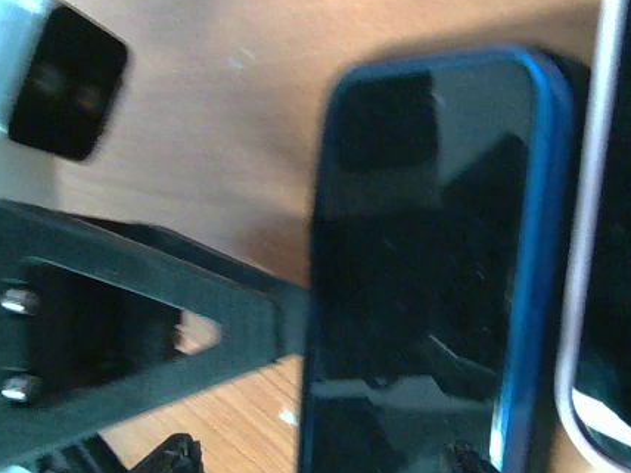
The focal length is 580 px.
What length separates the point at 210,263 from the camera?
0.613 feet

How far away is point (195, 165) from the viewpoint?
242mm

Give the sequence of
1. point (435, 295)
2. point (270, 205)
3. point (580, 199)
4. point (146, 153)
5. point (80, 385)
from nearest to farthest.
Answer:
point (580, 199) → point (435, 295) → point (80, 385) → point (270, 205) → point (146, 153)

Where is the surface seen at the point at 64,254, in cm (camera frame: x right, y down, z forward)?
(-6.1, 0.4, 13.9)

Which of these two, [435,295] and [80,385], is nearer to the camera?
[435,295]

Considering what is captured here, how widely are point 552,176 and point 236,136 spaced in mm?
131

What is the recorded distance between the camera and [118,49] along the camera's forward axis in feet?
0.62

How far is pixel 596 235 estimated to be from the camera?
4.11 inches

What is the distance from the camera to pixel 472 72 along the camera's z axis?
0.12m

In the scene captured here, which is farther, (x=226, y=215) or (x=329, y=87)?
(x=226, y=215)

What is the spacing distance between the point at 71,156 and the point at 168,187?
7.4 centimetres

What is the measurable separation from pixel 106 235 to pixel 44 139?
2.17 inches

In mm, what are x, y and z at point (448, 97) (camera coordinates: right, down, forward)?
(29, -30, 128)

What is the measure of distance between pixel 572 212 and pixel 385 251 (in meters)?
0.04

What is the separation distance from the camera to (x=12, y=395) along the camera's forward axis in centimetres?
13.5

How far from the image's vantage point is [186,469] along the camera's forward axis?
0.08 m

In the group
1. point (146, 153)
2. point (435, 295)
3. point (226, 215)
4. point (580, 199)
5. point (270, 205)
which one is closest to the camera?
point (580, 199)

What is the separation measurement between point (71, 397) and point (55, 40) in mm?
101

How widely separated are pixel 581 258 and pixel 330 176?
73 mm

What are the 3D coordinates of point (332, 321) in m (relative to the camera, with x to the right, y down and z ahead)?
(0.005, 0.024, 0.160)

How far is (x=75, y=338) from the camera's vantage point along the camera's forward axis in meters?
0.16

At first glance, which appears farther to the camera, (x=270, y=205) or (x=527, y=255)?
(x=270, y=205)

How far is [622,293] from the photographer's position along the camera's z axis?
0.332 feet
